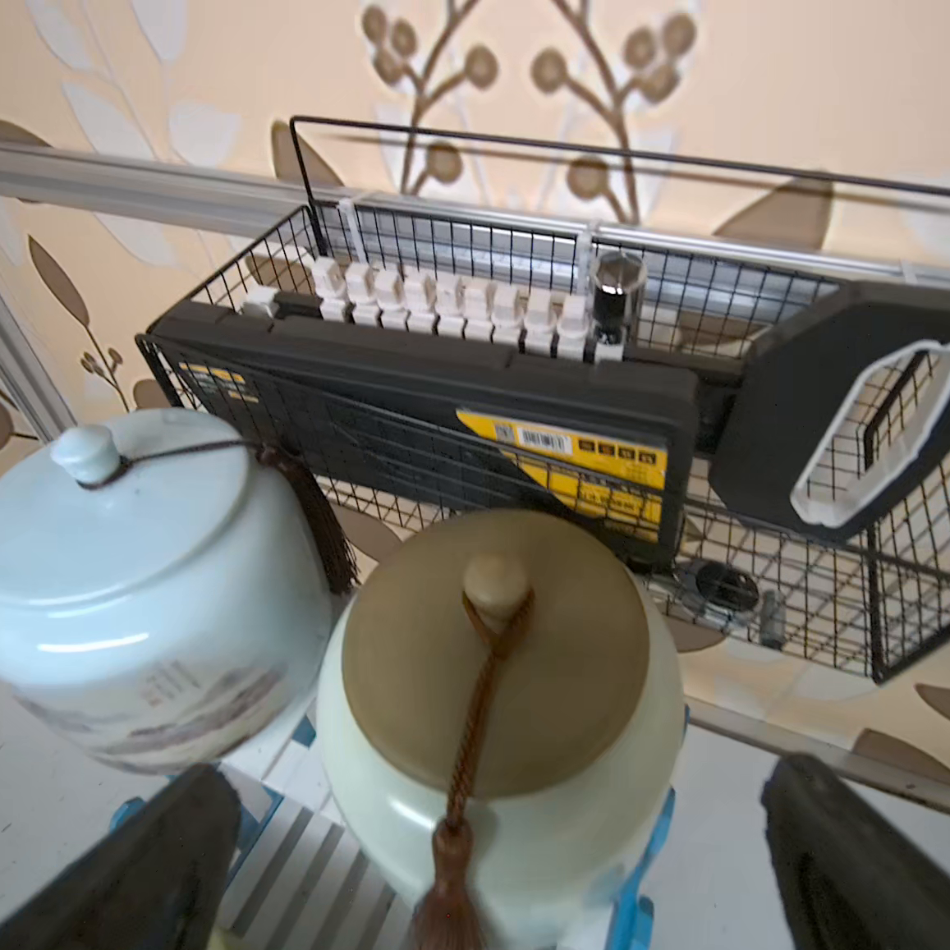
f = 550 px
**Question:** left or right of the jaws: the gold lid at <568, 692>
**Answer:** right

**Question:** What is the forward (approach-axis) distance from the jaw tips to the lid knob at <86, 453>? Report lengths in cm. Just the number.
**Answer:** 11.6

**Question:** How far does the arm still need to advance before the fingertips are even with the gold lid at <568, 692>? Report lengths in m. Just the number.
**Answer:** 0.058

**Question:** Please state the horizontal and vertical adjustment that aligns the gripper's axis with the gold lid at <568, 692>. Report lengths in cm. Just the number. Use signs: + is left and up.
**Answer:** [-2.2, -3.7]

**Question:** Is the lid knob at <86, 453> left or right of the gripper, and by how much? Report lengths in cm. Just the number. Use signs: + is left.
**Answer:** 14.6

